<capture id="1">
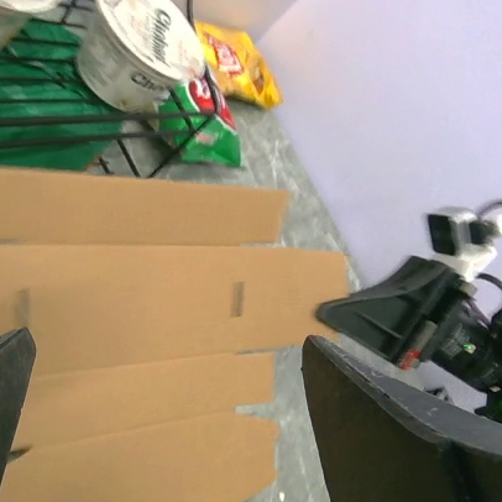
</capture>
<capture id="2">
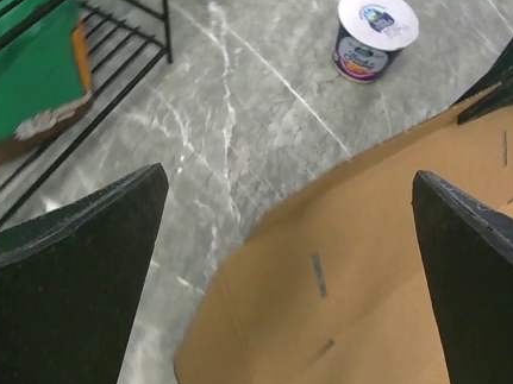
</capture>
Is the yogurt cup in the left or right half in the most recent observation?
right
